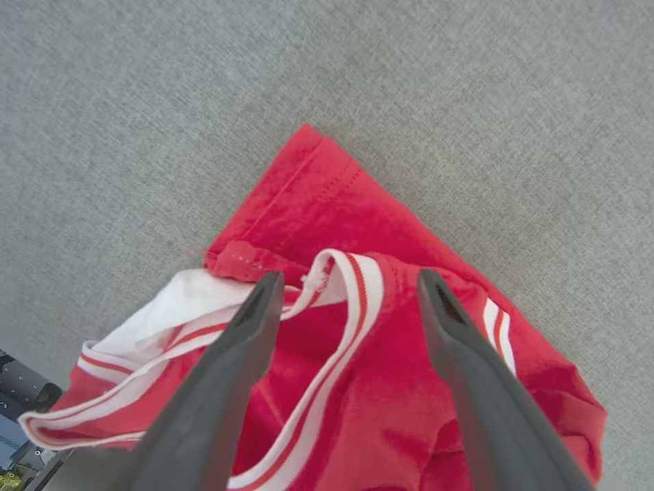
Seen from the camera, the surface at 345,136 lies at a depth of 5.6 inches.
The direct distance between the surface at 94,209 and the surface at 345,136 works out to 4.6 inches.
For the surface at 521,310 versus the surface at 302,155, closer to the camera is the surface at 302,155.
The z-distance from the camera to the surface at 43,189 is 6.3 inches.
